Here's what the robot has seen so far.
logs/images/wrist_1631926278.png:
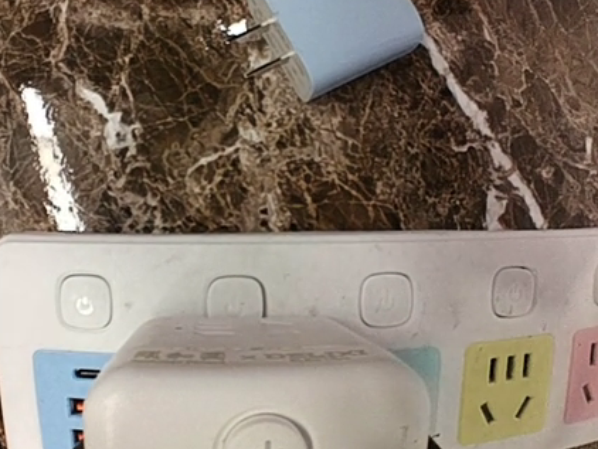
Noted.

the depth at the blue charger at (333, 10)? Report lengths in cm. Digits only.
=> 13.6
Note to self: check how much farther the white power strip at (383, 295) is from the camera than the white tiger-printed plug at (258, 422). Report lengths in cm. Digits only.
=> 6.5
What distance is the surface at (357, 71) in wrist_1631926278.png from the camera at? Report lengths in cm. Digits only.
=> 14.7
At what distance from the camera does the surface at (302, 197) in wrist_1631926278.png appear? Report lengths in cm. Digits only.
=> 16.1
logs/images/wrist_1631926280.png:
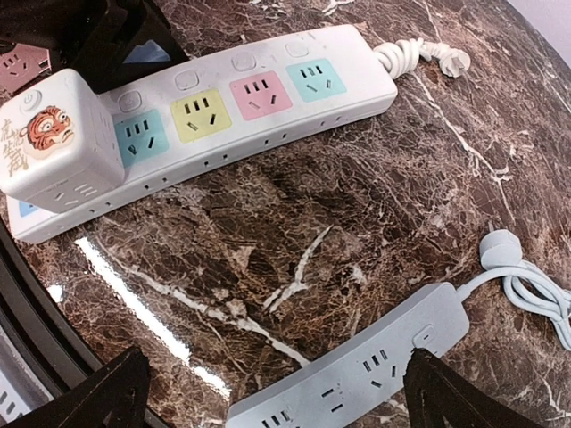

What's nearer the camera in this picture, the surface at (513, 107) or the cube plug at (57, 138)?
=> cube plug at (57, 138)
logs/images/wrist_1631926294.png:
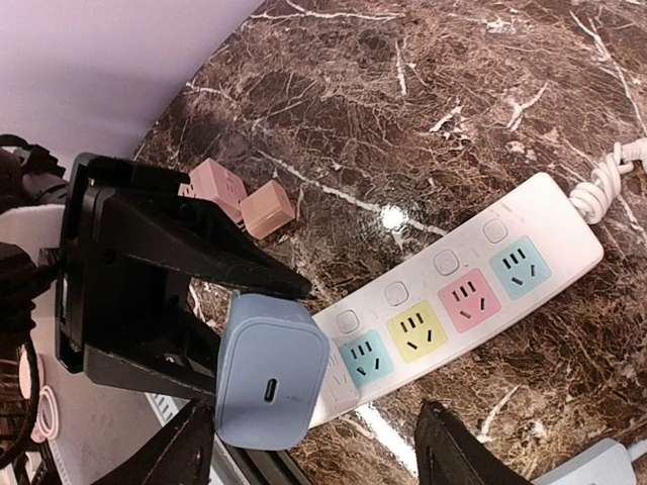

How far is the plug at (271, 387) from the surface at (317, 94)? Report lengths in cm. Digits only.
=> 35.0
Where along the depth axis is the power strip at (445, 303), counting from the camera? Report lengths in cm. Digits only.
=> 22.2
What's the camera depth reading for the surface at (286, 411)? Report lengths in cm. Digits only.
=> 9.2
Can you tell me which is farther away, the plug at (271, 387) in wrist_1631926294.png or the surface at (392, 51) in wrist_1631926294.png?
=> surface at (392, 51) in wrist_1631926294.png
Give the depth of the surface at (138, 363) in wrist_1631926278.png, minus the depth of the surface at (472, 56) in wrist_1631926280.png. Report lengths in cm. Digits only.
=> -20.0
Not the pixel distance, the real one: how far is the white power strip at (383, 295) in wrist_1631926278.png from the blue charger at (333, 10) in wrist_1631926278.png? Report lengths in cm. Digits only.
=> 8.4
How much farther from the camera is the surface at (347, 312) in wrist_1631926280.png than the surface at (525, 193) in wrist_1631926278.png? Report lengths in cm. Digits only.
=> 2.6
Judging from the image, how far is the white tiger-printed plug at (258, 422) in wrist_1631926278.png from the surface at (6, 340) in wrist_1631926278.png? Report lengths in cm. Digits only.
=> 9.2
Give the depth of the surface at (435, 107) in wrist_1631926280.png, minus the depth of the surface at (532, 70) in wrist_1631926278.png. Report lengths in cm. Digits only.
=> 7.0
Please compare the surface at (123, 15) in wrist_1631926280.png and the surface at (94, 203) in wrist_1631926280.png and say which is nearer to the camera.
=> surface at (123, 15) in wrist_1631926280.png
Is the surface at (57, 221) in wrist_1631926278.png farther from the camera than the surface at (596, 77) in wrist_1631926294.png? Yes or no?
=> No
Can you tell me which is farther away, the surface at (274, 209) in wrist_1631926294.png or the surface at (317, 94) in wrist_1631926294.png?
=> surface at (317, 94) in wrist_1631926294.png
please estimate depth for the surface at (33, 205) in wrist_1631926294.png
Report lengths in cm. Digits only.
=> 15.0
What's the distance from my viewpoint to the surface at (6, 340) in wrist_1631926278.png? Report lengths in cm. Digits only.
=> 11.7
